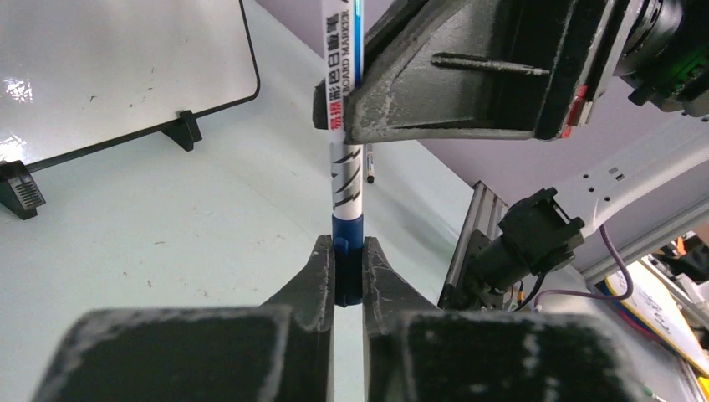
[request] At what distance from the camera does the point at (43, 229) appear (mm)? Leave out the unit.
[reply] 244
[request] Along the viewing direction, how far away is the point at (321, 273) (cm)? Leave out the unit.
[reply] 10.2
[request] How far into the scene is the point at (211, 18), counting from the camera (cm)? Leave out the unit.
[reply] 38.5
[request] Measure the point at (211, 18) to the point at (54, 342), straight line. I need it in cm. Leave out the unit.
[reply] 33.2
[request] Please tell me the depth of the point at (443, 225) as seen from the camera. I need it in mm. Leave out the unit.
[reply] 570
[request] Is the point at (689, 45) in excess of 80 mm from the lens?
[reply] yes
